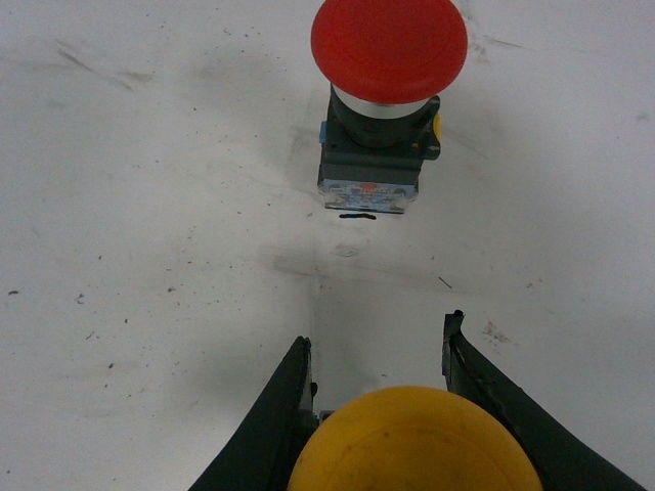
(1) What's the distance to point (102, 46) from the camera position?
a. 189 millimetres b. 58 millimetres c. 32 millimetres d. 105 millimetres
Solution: a
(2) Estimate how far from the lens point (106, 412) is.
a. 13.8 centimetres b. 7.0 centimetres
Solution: a
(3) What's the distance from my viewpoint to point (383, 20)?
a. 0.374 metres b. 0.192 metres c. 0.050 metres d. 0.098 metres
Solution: d
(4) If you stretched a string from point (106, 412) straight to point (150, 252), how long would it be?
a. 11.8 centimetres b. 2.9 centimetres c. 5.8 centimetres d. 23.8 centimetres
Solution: c
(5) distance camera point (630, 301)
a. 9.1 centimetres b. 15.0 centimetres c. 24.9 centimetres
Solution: b
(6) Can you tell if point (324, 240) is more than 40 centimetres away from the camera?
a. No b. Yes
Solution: a
